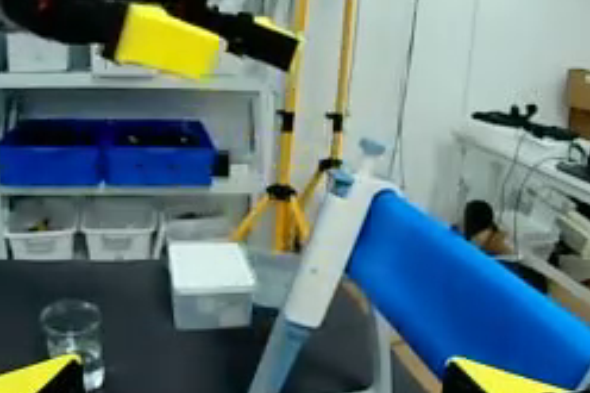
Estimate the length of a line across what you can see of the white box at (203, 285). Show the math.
Actual size: about 10.5 cm
Edges: (172, 285), (255, 285)
Apparent size = 255 - 172 = 83 px
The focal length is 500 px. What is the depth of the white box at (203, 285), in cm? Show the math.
Distance from the camera = focal length * actual size / apparent size = 500 * 10.5 / 83 = 63.3 cm
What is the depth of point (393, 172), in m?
2.774
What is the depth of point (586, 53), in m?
2.888
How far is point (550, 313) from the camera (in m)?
0.192
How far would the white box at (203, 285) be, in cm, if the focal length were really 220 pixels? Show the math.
Distance from the camera = focal length * actual size / apparent size = 220 * 10.5 / 83 = 27.8 cm
